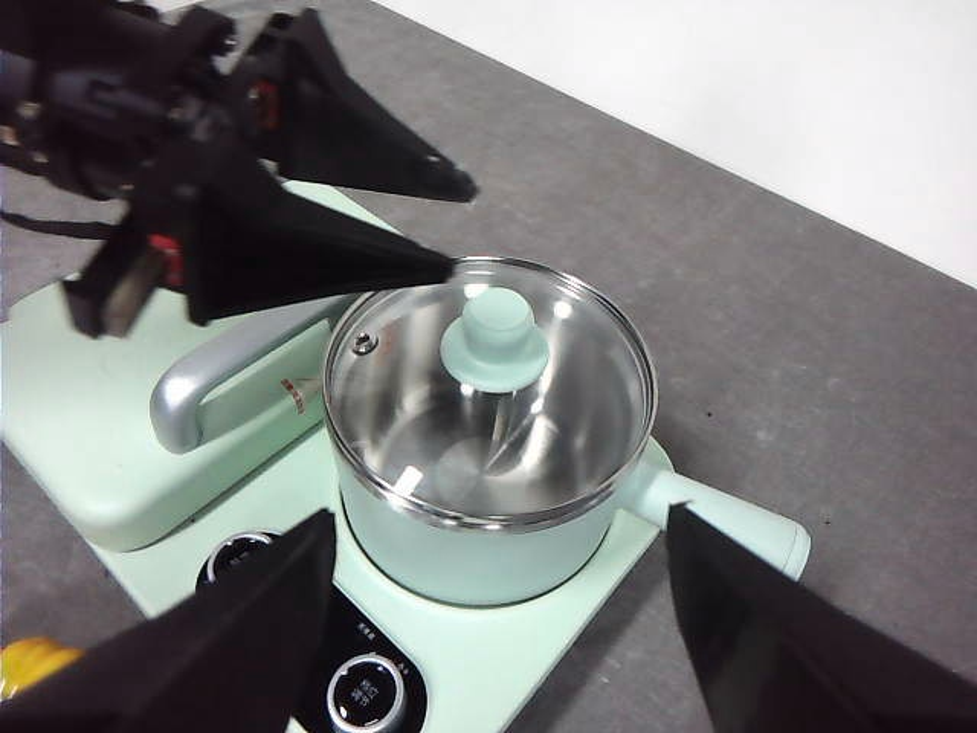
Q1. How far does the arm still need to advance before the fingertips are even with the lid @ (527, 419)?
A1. Something like 231 mm.

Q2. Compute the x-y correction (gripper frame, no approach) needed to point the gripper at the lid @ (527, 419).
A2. It's 14 mm right and 90 mm down.

